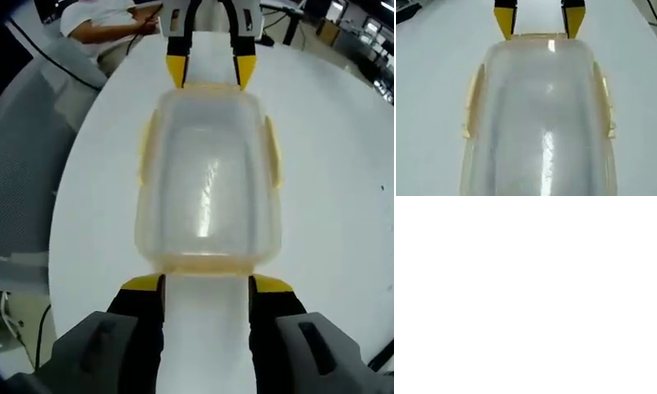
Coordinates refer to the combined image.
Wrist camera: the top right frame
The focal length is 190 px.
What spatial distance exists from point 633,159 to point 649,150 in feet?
0.084

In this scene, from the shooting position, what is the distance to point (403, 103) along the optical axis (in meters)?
0.265

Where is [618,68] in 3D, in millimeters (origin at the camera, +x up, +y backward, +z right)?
(50, -263, 135)

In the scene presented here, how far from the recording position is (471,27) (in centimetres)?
36.3

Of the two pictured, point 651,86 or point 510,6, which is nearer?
point 510,6

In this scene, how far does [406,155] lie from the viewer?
0.692ft

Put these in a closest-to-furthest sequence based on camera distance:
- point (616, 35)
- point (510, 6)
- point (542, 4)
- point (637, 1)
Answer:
point (510, 6) → point (616, 35) → point (542, 4) → point (637, 1)

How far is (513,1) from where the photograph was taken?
0.182 meters

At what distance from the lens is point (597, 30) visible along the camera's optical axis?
0.322 m

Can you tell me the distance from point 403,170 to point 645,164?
29.3 centimetres

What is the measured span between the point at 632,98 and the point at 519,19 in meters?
0.250

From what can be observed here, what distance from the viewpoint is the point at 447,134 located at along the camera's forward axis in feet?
0.725

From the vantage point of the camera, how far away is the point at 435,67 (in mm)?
301

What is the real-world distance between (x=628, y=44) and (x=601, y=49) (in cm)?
5.9

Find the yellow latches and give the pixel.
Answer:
[470,101]

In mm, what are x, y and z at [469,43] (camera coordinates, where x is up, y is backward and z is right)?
(100, -327, -100)

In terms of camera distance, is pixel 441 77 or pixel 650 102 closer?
pixel 650 102

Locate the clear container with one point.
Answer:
(539, 133)

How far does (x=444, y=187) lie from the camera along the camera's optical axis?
0.599 feet
